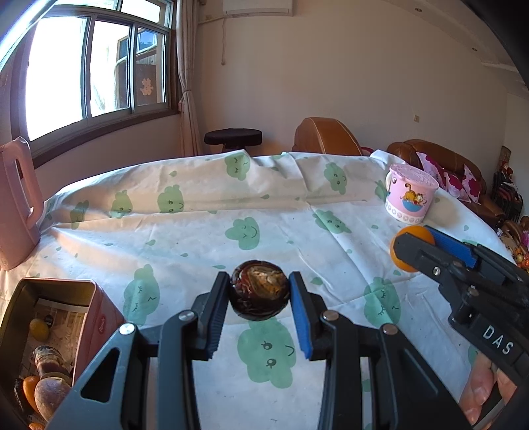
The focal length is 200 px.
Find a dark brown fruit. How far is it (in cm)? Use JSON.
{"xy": [259, 294], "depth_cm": 10.2}
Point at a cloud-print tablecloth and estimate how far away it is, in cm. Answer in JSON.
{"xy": [199, 225], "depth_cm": 27.0}
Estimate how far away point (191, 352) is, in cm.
6.3
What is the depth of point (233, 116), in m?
2.136
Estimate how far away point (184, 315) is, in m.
0.076
